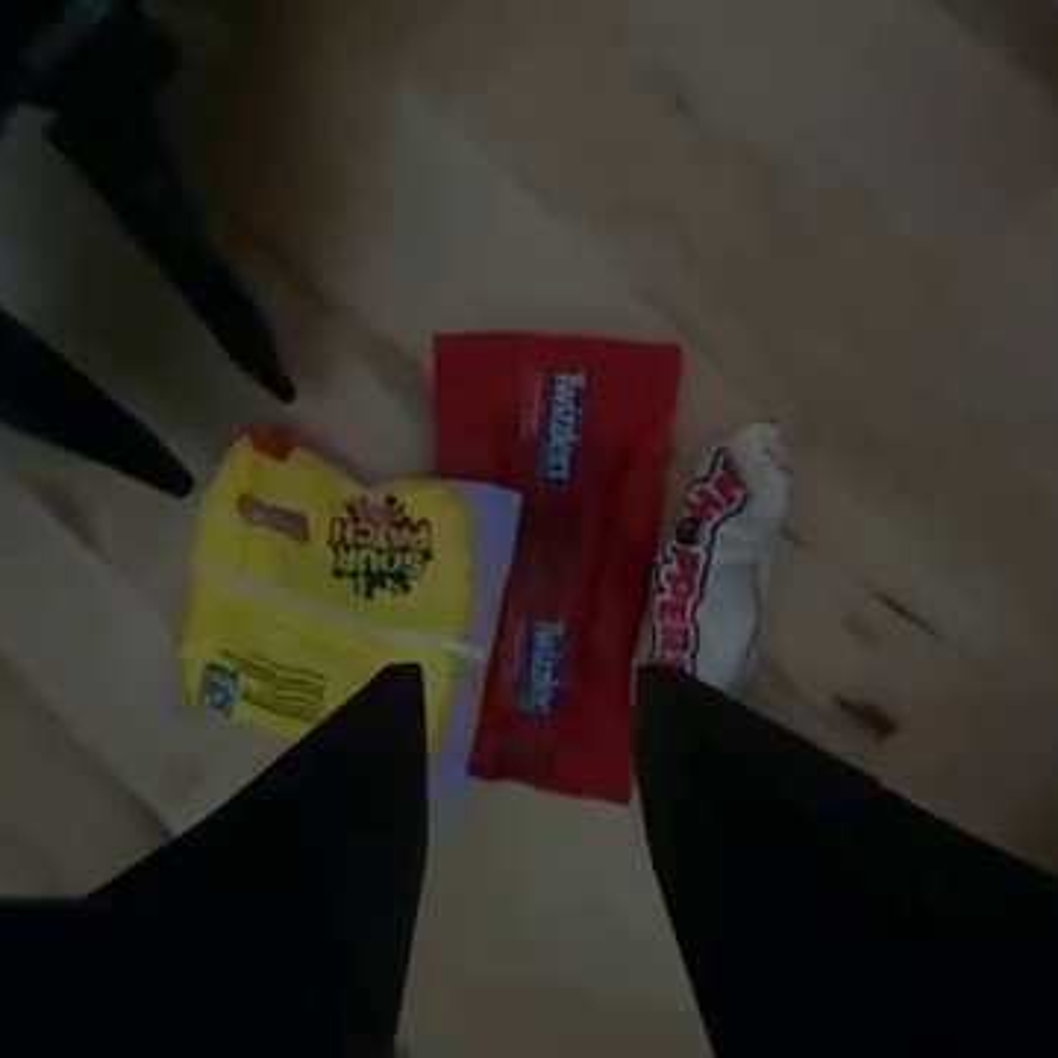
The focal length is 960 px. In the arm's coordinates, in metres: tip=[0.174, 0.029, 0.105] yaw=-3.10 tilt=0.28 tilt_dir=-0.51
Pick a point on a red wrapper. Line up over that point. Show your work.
Red wrapper: pixel (553, 407)
Where the gripper would land: (614, 517)
Error right in the image ~ -0.015 m
Error up in the image ~ 0.025 m
Image right, in the arm's axes = (cos(yaw), sin(yaw)) = (cos(-3.10), sin(-3.10)) = (-0.999, -0.042)
Image up, in the arm's axes = (-sin(yaw), cos(yaw)) = (0.042, -0.999)
Move = error right * image right + error up * image up = -0.015 * (-0.999, -0.042) + 0.025 * (0.042, -0.999) = (0.016, -0.024) m
Target = tip + move = (0.174, 0.029) + (0.016, -0.024) = (0.190, 0.005) m
Length of the move = sqrt(0.016**2 + (-0.024)**2) = 0.029 m
Lined up already (within 0.02 m)? 0.029 >= 0.02, so no
